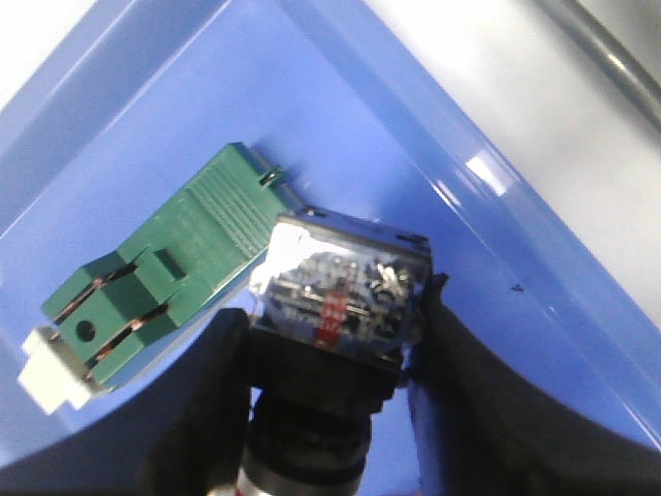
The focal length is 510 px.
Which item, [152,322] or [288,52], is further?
[288,52]

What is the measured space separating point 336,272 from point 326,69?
137 mm

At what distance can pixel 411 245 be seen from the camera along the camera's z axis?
113 mm

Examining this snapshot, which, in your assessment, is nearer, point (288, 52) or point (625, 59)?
point (625, 59)

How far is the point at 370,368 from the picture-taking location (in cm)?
10.7

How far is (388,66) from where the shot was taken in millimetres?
190

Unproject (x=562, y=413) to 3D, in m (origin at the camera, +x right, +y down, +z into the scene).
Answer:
(0.034, 0.027, 0.074)

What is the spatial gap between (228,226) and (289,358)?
10.3 centimetres

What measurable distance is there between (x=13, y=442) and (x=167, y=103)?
176 millimetres

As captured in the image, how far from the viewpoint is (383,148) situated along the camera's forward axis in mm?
219

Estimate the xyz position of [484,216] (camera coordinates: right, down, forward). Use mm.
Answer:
(60, -3, 197)

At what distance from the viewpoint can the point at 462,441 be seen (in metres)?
0.081

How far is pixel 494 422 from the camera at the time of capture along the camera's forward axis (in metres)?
0.070

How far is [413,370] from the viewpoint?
0.116 m

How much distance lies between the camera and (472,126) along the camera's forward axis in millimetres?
184

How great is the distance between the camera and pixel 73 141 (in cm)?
24.0

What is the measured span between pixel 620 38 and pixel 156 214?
0.192m

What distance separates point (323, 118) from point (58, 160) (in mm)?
129

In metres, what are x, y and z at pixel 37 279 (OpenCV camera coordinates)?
(-0.147, 0.027, 0.257)

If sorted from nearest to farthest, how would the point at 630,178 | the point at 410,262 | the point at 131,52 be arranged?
1. the point at 410,262
2. the point at 630,178
3. the point at 131,52

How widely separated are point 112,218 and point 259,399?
164 mm

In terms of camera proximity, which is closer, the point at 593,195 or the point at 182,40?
the point at 593,195

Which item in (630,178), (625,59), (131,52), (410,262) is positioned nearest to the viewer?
(410,262)
